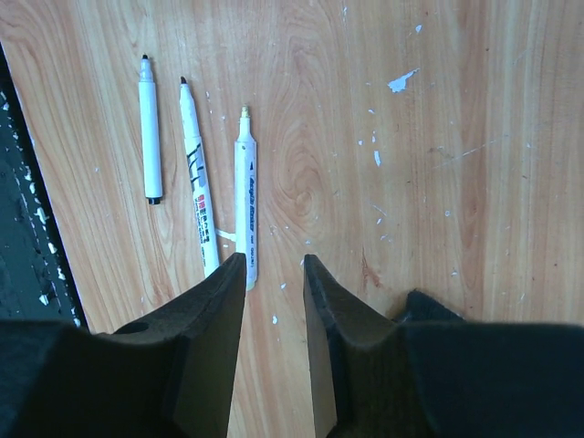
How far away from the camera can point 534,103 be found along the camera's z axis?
19.1 cm

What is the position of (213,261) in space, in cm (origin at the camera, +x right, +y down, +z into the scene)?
(-4.8, 2.8, 22.3)

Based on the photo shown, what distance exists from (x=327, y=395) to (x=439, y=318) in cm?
17.1

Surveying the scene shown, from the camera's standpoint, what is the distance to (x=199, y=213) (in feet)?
0.702

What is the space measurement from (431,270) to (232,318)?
0.497 feet

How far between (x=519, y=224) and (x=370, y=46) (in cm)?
13.6

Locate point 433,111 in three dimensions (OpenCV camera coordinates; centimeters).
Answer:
(8.0, -5.8, 19.6)

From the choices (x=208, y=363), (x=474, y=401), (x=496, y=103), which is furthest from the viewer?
(x=496, y=103)

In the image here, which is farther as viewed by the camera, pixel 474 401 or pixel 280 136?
pixel 280 136

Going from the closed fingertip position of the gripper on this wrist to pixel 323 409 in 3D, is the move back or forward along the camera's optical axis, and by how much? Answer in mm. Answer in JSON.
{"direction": "back", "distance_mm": 74}

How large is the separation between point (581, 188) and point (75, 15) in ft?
0.996

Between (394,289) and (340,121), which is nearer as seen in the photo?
(340,121)

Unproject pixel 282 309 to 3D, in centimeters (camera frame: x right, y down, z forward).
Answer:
(-0.5, 6.2, 23.8)

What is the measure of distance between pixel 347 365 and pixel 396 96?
0.179 meters

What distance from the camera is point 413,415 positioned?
0.033 metres

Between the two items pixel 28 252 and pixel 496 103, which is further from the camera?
pixel 28 252

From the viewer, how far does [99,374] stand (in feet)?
0.137

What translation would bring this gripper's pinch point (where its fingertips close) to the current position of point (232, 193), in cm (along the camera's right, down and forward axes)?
(-2.9, -3.4, 7.0)

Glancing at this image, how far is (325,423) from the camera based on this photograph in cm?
7.6

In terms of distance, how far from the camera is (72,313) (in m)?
0.254

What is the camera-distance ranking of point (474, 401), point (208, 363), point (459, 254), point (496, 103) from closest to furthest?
point (474, 401)
point (208, 363)
point (496, 103)
point (459, 254)

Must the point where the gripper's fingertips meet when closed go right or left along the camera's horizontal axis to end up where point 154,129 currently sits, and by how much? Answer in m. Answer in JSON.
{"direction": "left", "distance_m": 0.072}

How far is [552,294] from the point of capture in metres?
0.220

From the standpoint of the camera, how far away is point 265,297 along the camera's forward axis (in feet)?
0.777

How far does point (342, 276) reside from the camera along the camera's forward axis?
0.749 ft

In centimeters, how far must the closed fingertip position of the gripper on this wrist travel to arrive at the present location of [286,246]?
7.7

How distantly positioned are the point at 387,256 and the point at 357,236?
23 mm
